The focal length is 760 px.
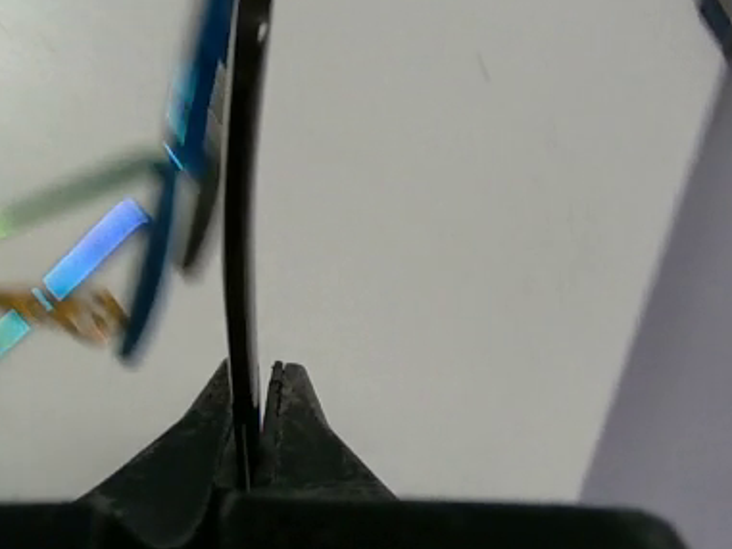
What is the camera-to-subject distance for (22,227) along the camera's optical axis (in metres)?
0.317

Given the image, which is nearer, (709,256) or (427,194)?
(427,194)

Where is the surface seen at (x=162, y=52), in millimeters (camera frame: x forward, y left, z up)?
(349, 96, 104)

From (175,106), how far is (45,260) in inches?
3.81

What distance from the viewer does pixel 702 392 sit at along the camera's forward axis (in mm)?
813

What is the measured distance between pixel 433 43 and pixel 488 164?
0.360 feet

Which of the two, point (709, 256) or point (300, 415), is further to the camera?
point (709, 256)

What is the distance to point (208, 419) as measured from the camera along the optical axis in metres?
0.106

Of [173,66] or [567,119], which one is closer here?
[173,66]

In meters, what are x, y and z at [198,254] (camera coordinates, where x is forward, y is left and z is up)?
(0.388, 0.087, 0.011)

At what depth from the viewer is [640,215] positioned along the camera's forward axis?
760 millimetres

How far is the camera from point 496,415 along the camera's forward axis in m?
0.650

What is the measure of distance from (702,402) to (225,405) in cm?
79.7

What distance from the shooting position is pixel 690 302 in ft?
2.754

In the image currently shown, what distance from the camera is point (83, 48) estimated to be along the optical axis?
1.051ft

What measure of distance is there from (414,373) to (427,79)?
0.206 meters

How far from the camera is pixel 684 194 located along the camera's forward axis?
34.20 inches

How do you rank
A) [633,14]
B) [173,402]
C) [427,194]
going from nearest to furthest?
[173,402]
[427,194]
[633,14]

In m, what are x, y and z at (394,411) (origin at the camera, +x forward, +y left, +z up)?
(0.545, -0.020, -0.099)

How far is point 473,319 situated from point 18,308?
0.359 meters

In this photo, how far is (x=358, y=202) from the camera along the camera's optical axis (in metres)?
0.469

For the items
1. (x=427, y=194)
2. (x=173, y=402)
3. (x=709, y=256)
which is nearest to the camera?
(x=173, y=402)

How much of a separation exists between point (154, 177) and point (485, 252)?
29.5 centimetres
